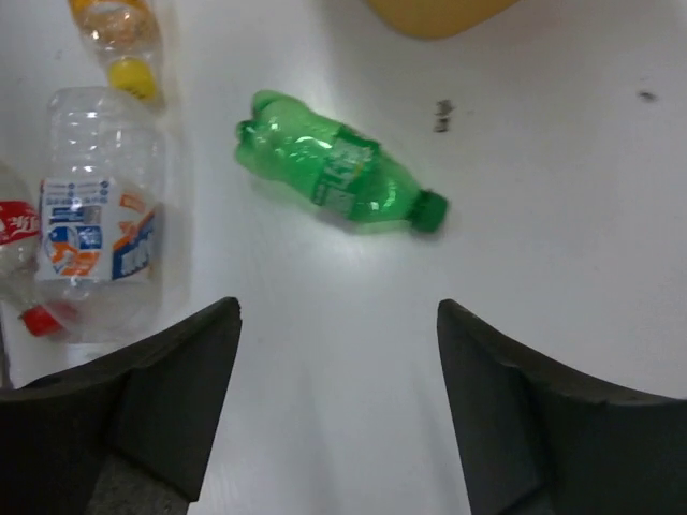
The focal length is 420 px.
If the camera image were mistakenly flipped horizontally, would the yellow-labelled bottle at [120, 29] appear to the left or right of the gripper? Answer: Right.
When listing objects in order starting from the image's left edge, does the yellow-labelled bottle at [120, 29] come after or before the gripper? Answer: Before.
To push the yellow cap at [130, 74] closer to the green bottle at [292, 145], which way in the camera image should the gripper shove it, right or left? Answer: Right.
